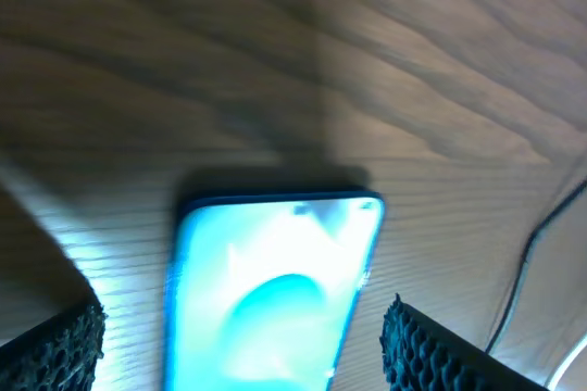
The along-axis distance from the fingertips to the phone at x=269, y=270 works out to 2 centimeters.
